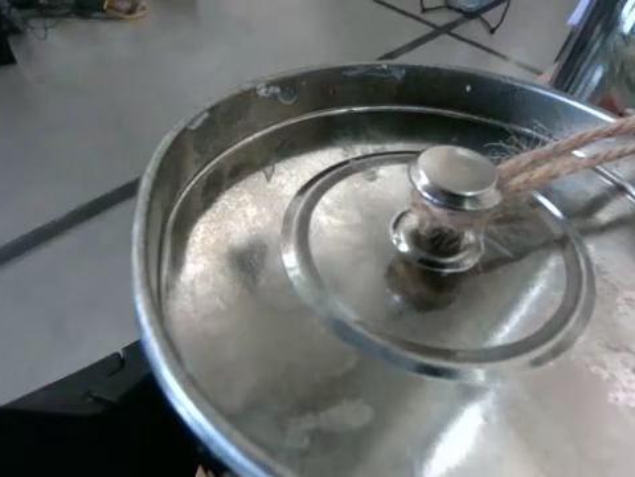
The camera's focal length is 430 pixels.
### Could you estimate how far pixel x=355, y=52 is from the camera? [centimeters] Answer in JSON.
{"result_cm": 242.5}

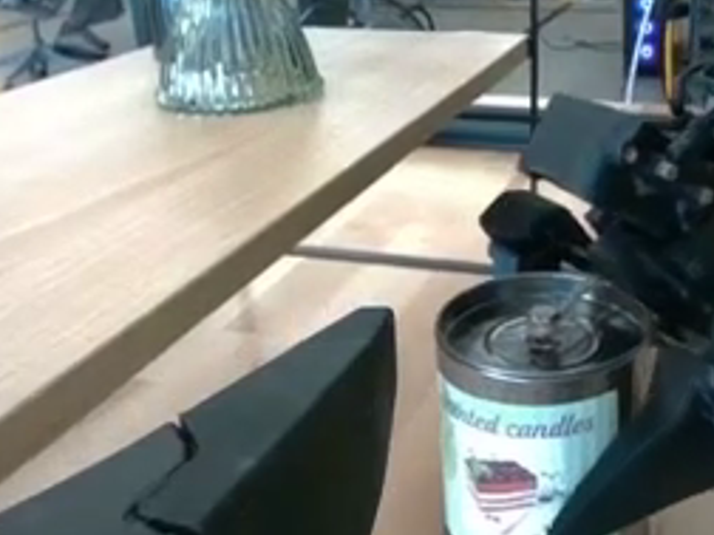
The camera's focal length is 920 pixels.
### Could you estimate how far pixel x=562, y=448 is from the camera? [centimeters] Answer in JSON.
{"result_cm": 28.5}

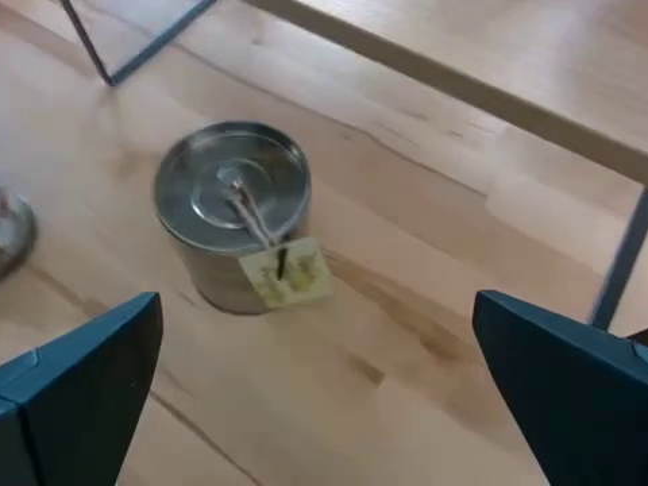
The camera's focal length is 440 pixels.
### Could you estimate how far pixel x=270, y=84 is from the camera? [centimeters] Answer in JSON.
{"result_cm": 35.2}

